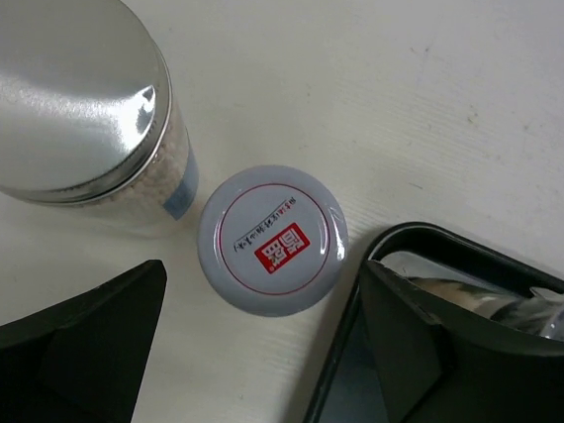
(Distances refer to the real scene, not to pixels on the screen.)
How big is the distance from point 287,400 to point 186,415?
2.47 inches

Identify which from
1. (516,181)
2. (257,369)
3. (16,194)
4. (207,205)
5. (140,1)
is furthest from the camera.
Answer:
(516,181)

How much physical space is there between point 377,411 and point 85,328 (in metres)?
0.217

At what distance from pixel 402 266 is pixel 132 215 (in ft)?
0.596

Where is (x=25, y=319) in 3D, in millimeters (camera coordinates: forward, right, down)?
(87, -60, 25)

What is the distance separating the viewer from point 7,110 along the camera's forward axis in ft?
0.309

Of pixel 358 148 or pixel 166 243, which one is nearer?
pixel 166 243

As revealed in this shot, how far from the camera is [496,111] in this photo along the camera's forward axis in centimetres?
28.6

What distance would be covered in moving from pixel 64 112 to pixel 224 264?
7.7 centimetres

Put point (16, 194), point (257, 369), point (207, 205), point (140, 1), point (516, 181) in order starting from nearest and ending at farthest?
point (16, 194)
point (207, 205)
point (257, 369)
point (140, 1)
point (516, 181)

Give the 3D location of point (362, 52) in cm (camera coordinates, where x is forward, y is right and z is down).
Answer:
(27.6, 5.7, -11.2)

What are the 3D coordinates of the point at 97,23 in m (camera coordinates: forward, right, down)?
(0.100, -0.048, -0.049)

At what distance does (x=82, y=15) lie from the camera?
0.100 meters

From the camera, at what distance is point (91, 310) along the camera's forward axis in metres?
0.091

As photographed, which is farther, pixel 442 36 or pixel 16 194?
pixel 442 36

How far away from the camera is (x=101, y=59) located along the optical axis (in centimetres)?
9.9

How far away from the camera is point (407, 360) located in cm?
9.5

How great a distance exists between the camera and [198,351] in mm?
234

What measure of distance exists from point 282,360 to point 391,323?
0.150m

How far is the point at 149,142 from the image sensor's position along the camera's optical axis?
0.335 ft

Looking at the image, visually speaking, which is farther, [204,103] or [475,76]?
[475,76]

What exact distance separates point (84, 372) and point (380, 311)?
0.083 meters

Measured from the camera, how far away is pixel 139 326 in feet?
0.393
